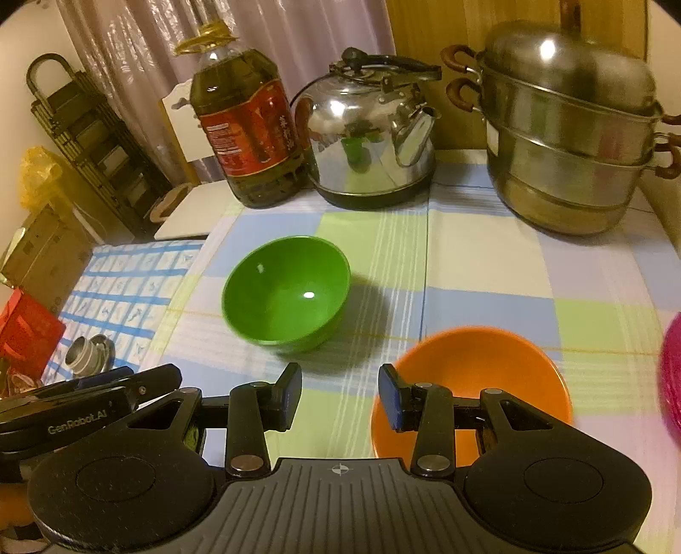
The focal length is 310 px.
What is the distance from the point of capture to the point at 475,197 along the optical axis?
1.521 ft

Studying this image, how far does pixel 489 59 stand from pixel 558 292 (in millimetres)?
308

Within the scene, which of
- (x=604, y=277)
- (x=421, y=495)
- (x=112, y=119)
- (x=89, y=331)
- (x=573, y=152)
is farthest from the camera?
(x=112, y=119)

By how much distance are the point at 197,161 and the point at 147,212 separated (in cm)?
71.9

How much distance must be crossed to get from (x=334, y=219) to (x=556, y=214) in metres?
0.34

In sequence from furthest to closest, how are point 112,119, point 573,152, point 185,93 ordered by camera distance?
1. point 112,119
2. point 185,93
3. point 573,152

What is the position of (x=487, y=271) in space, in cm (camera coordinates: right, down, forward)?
(19.4, -3.2, 37.8)

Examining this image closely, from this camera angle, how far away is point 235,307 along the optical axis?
356mm

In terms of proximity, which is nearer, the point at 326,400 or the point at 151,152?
the point at 326,400

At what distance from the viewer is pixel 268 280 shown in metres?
0.40

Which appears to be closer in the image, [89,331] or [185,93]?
[89,331]

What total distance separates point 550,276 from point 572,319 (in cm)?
6.8

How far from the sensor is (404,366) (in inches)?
9.31

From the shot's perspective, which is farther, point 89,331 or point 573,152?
point 89,331

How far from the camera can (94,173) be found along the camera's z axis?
1.45 metres

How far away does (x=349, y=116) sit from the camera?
1.316ft

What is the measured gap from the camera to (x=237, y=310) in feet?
1.18

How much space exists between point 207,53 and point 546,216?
560 mm

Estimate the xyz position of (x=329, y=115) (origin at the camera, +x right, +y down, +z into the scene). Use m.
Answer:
(-0.010, -0.260, 0.410)

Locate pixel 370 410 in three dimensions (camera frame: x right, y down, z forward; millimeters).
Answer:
(34, 119, 317)

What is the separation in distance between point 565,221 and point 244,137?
49.1 centimetres

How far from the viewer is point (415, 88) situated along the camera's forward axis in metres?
0.39

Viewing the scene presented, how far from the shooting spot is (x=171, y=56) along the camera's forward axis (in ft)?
3.75
